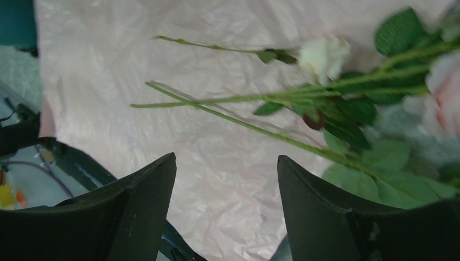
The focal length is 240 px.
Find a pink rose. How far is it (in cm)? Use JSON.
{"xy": [438, 105], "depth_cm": 16.4}
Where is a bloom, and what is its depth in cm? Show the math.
Location: (325, 54)
Opposite edges: (301, 47), (341, 69)
Apparent size = √((341 − 301)² + (69 − 47)²) = 46 px
Actual size ≈ 3.9 cm
Distance from the camera = focal length × actual size ÷ apparent size = 240 × 3.9 ÷ 46 = 20.3 cm
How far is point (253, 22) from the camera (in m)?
0.257
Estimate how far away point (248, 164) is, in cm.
31.7
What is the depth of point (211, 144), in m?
0.341
